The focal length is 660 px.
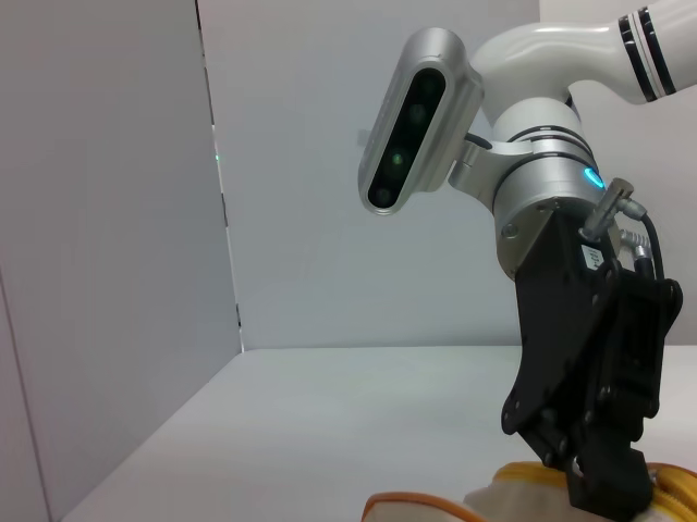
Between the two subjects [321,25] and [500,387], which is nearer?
[500,387]

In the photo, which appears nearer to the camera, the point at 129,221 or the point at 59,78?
the point at 59,78

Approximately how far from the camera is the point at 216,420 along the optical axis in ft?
2.168

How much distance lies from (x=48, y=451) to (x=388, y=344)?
42.6 centimetres

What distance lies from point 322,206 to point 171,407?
0.292 metres

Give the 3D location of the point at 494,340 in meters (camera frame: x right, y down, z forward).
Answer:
(0.184, 0.092, 0.796)

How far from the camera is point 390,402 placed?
66.0cm

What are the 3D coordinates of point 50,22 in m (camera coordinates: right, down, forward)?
(-0.230, -0.192, 0.530)

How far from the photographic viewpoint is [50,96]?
524 mm

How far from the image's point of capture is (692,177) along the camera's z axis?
73.2 cm

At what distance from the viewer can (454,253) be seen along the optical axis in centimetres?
78.5

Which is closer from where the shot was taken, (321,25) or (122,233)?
(122,233)

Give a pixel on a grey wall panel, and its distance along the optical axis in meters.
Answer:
(109,273), 0.588 meters

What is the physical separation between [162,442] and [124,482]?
6.9cm

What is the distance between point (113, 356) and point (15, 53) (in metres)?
0.259

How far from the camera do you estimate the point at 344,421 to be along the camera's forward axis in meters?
0.629

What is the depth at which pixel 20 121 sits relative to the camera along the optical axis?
0.490 meters

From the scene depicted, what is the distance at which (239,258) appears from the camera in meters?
0.839
